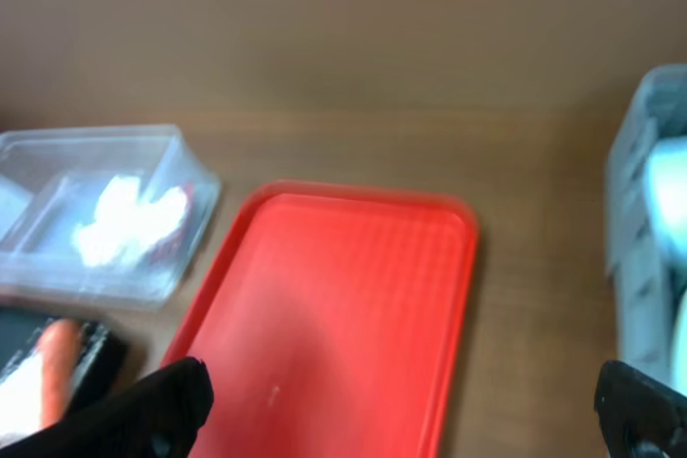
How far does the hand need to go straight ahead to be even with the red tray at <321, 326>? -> 27.8 centimeters.
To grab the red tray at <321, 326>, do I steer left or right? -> Left.
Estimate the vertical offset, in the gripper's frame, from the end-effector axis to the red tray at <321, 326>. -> Down: 20.2 centimeters.
